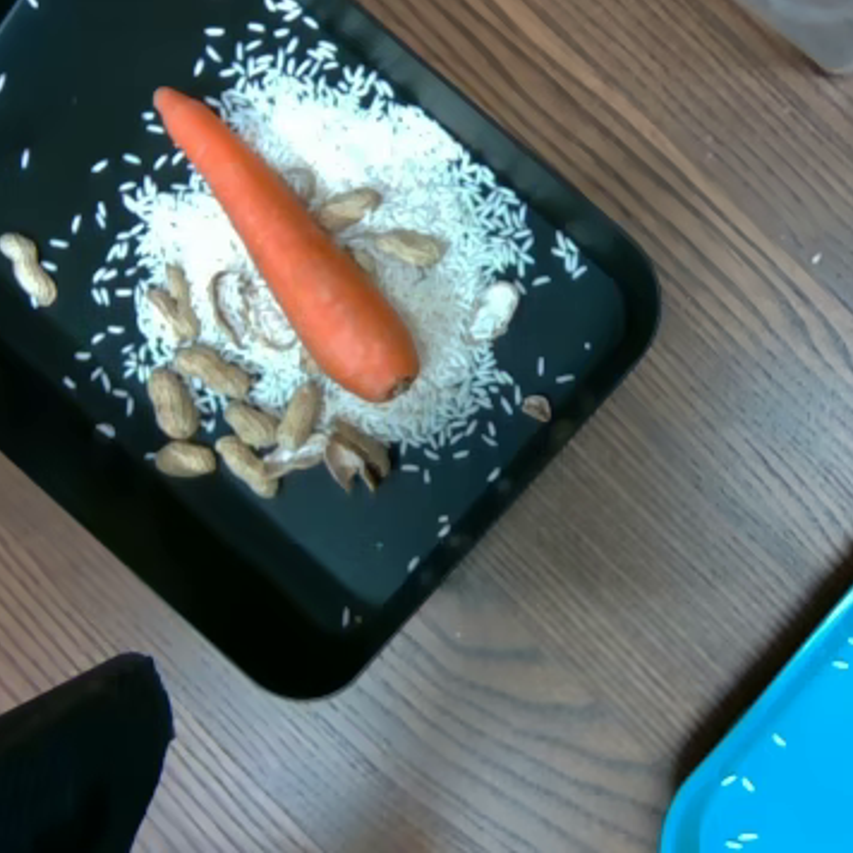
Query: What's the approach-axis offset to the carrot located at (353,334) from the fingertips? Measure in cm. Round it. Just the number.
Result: 15
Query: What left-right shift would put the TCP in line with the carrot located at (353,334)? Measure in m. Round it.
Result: 0.06 left
